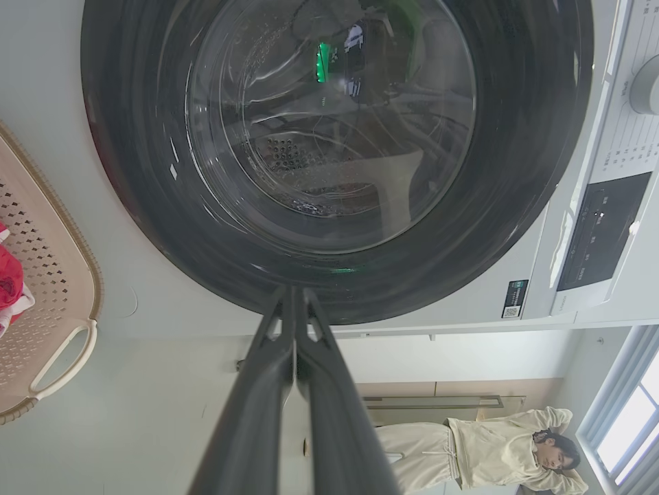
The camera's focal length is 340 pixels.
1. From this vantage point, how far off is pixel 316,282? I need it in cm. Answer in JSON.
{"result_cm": 40.4}
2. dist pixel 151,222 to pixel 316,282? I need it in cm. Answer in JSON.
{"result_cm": 20.0}
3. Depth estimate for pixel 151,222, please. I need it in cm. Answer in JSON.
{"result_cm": 34.9}
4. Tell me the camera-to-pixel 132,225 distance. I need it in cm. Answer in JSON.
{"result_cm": 39.4}
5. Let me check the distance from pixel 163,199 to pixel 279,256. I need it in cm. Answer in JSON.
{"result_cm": 14.4}
